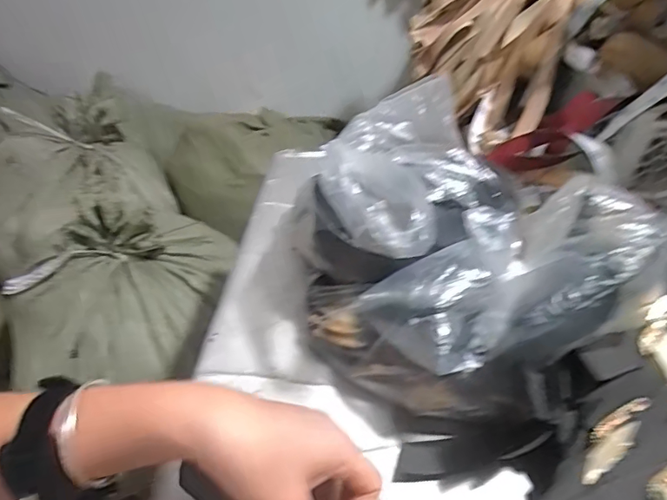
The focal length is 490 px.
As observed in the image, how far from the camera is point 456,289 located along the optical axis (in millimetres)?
368

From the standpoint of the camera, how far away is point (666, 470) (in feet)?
1.190

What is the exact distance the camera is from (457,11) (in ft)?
2.705

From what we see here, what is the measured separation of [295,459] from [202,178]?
3.445 ft

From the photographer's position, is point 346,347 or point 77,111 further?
point 77,111

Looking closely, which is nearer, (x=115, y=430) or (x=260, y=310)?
(x=115, y=430)

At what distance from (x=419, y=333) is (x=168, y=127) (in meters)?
1.171

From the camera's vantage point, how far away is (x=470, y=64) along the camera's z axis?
2.639 ft

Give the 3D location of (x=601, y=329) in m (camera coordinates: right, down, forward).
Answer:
(0.175, 0.052, 0.328)

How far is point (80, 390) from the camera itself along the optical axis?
285 millimetres

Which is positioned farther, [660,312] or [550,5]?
[550,5]

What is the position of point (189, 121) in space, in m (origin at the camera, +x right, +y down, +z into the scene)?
(-0.401, -0.359, 1.336)

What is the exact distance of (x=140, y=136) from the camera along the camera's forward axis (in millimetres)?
1325

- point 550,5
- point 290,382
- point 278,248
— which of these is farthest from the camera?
point 550,5

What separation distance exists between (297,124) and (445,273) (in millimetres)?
1040

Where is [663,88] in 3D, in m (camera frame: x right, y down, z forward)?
(0.372, -0.182, 0.568)

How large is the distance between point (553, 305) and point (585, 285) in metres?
0.024

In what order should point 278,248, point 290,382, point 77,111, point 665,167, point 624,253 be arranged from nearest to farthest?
point 624,253, point 290,382, point 278,248, point 665,167, point 77,111

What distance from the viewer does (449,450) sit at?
379 millimetres

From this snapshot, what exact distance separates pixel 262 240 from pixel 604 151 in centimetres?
40.9

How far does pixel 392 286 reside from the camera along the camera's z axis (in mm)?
394

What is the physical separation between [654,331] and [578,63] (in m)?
0.413

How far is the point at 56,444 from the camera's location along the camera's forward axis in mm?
268
